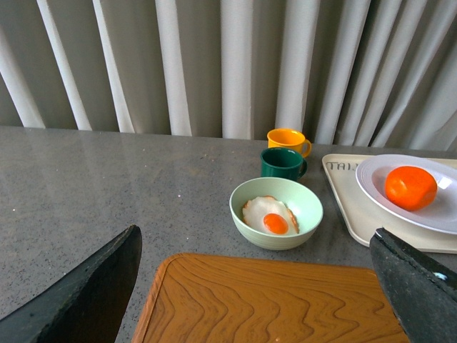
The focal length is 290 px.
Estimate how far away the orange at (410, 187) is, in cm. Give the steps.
Physical size ≈ 7.0 cm
Endpoints: (403, 208), (417, 167)
Size in pixels = sqrt((417 - 403)^2 + (208 - 167)^2) = 43 px
Depth = focal length * physical size / size in pixels = 290 * 7.0 / 43 = 47.2 cm
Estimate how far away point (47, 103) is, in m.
0.72
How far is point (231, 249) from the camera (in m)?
0.40
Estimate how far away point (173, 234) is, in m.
0.42
